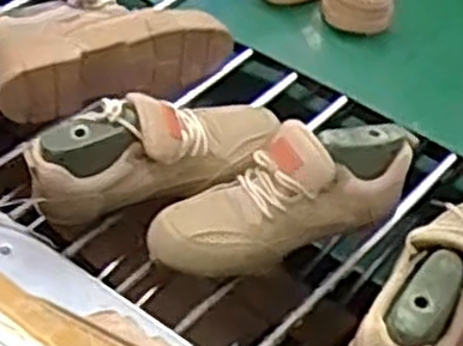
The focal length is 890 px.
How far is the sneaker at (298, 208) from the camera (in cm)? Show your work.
Edge pixels: (148, 254), (416, 138)
Actual size across the view ≈ 27.3 cm
Apparent size = sqrt((416 - 148)^2 + (254 - 138)^2) = 292 px
Distance from the camera = focal length * actual size / apparent size = 890 * 27.3 / 292 = 83.2 cm
